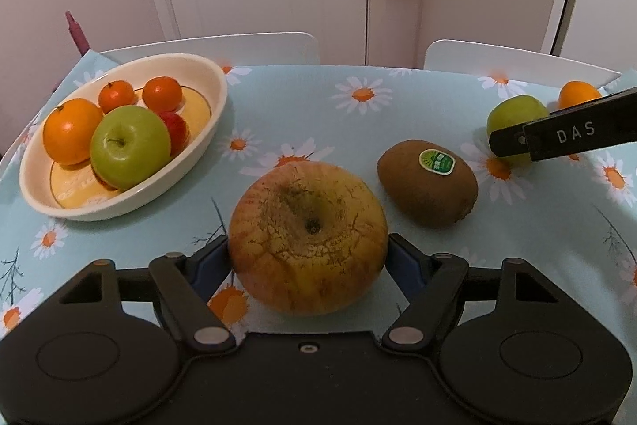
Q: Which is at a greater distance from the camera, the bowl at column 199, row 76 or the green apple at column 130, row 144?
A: Looks like the bowl.
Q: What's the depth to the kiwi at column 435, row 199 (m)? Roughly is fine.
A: Estimated at 0.17 m.
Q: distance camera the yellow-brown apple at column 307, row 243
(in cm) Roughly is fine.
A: It's roughly 12 cm from the lens.
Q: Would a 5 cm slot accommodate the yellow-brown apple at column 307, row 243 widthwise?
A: no
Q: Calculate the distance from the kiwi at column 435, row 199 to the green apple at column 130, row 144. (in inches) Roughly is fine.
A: They're about 7 in apart.
